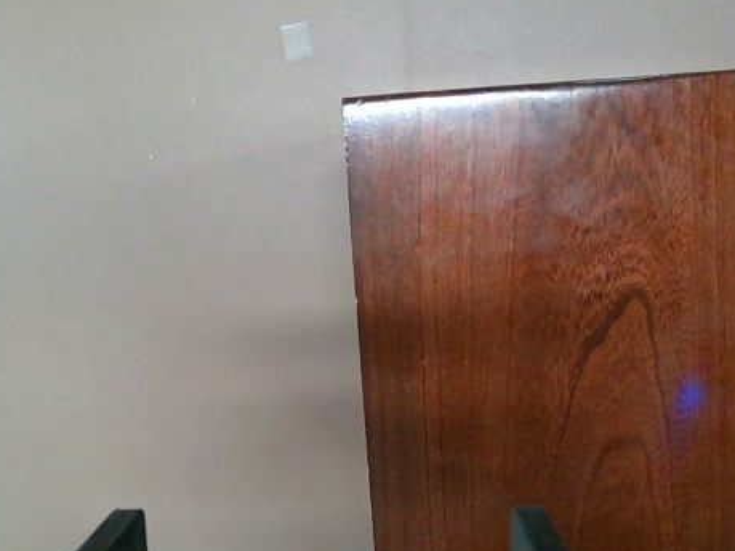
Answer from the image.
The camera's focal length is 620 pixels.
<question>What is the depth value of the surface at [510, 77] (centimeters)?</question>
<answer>53.7 cm</answer>
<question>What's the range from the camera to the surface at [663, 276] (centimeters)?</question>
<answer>34.3 cm</answer>
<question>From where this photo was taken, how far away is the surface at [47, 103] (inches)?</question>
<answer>22.5 in</answer>
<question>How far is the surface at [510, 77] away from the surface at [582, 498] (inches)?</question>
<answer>13.7 in</answer>
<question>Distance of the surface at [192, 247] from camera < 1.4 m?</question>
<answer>yes</answer>
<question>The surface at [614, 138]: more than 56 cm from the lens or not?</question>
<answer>no</answer>
